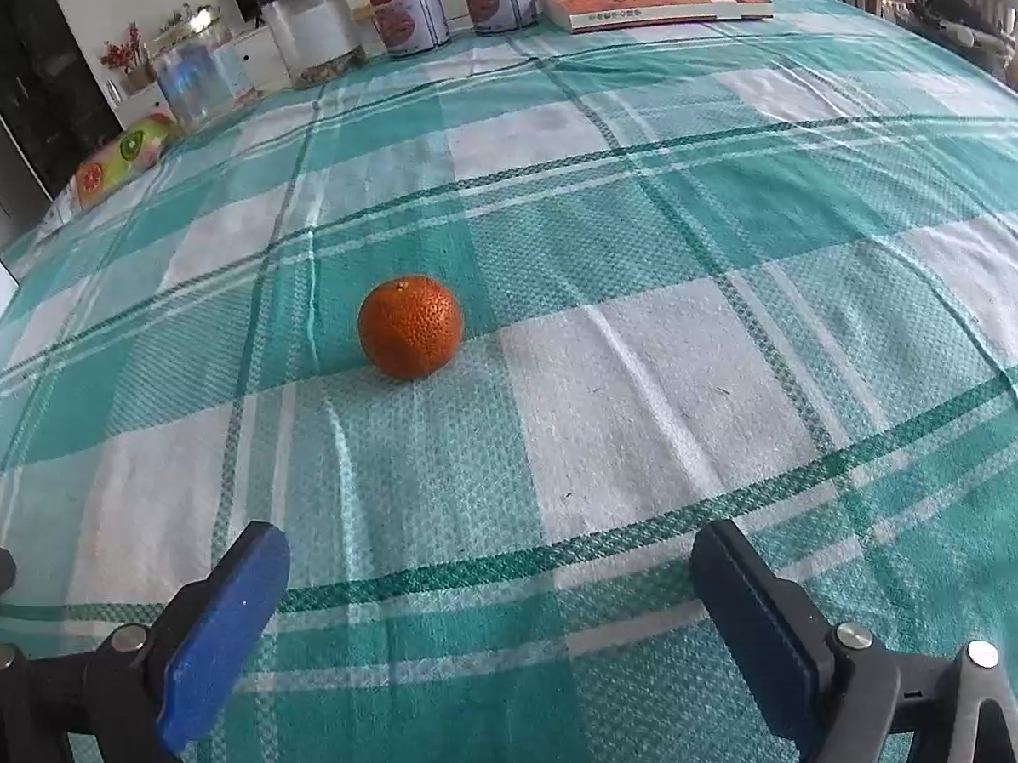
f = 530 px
Operator: What's the distance to the orange book from the camera position?
Robot: roughly 13.8 inches
Operator: What's the distance to the small orange from the camera position?
Robot: roughly 5.9 inches
Operator: What's the actual width across the small orange?
Robot: roughly 1.3 inches
